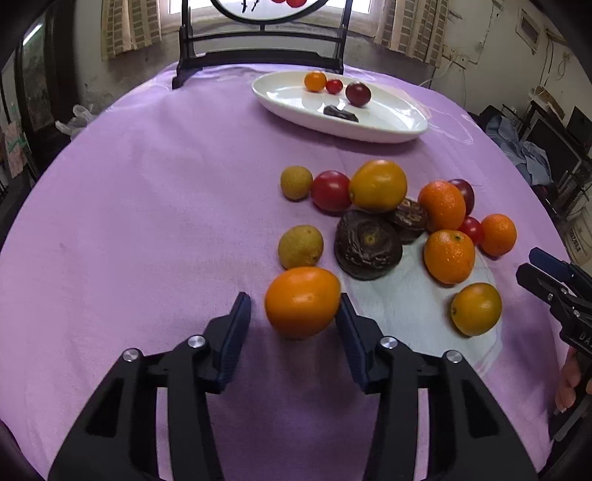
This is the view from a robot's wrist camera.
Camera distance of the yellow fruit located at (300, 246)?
Roughly 12.6cm.
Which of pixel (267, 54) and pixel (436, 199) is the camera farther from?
Pixel (267, 54).
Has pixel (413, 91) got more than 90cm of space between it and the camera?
No.
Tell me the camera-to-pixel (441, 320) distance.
Roughly 12.6cm.
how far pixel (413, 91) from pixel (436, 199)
Roughly 49.3cm.
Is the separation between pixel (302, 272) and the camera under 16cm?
Yes.
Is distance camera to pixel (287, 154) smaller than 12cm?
No.
